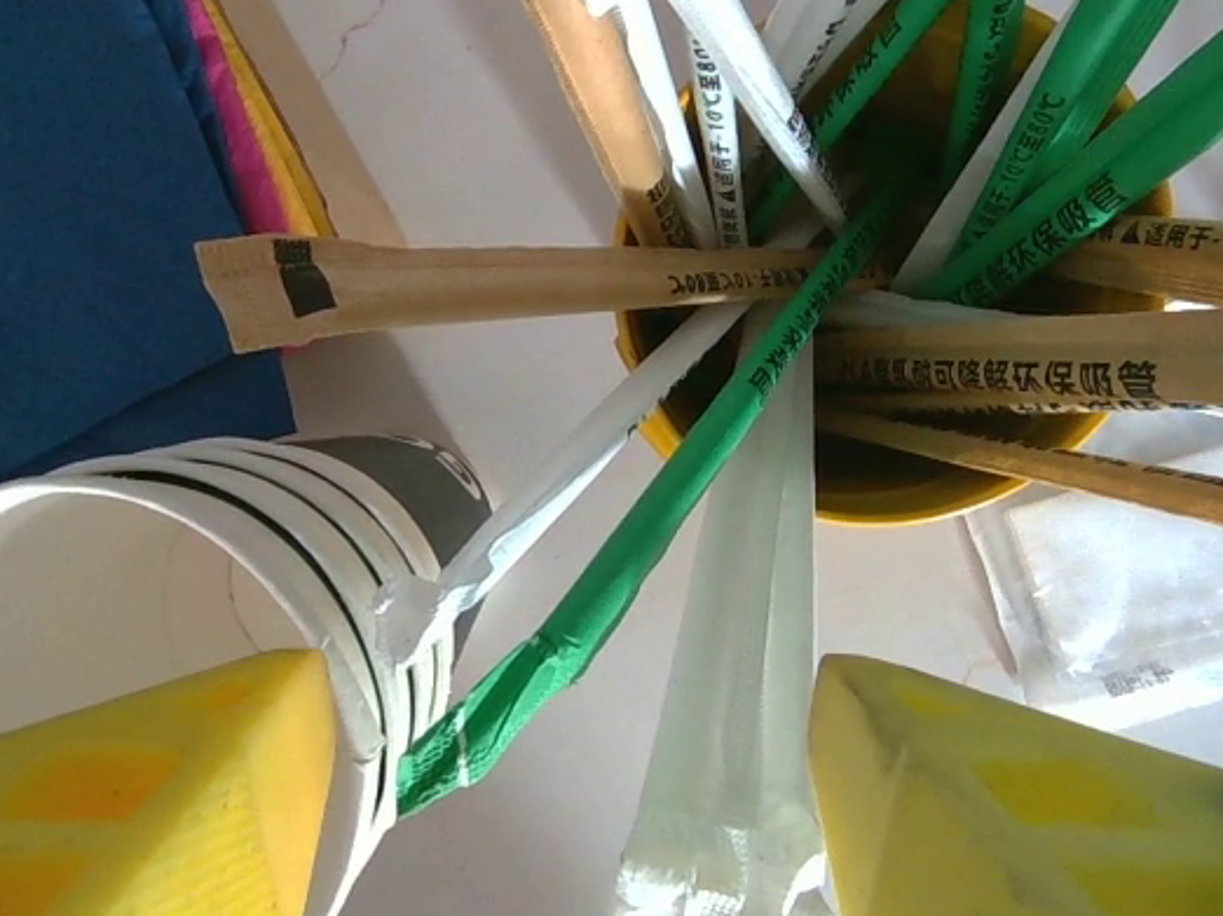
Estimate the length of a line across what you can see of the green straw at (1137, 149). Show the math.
True size ≈ 1.1 cm
Endpoints: (1115, 123), (1164, 180)
Size in pixels = √((1164 - 1115)² + (180 - 123)²) = 75 px
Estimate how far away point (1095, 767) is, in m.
0.070
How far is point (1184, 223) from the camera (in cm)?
14.1
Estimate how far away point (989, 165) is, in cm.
16.7
